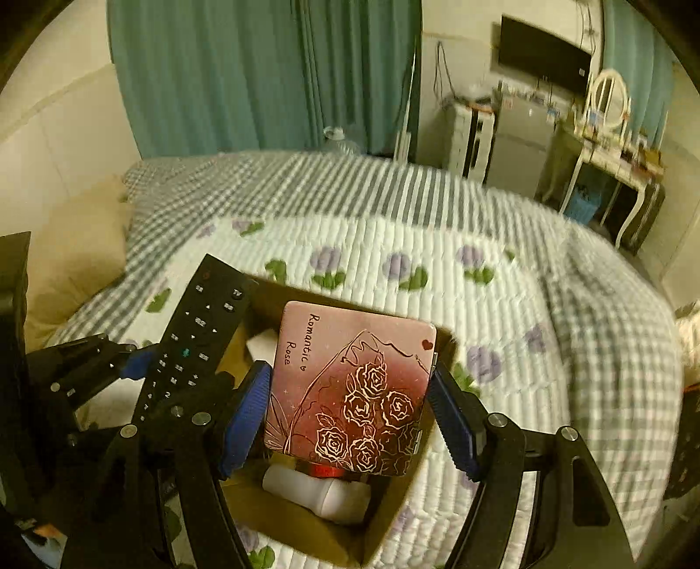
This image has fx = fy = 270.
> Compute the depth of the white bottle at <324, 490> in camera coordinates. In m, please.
Approximately 0.189 meters
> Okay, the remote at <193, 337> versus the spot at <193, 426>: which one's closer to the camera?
The spot at <193, 426>
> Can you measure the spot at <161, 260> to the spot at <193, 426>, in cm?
Approximately 37.3 centimeters
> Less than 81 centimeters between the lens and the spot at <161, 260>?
Yes
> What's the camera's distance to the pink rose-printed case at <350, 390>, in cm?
Approximately 10.5 centimeters
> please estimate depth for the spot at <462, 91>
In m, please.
Approximately 1.326 meters
